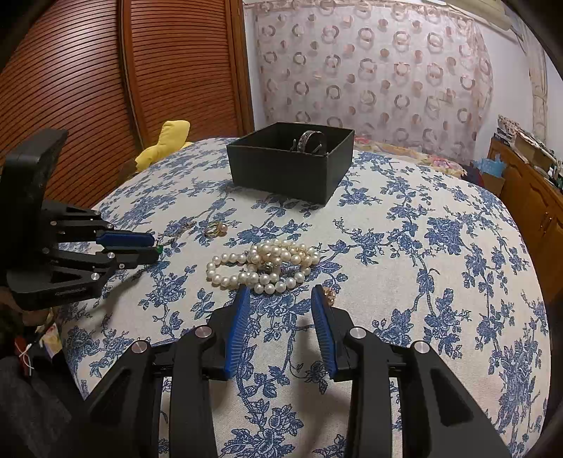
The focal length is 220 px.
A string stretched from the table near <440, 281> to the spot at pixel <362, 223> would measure ten centimetres.
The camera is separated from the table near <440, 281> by fourteen centimetres.
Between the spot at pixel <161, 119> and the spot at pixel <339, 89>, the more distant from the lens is the spot at pixel <339, 89>.
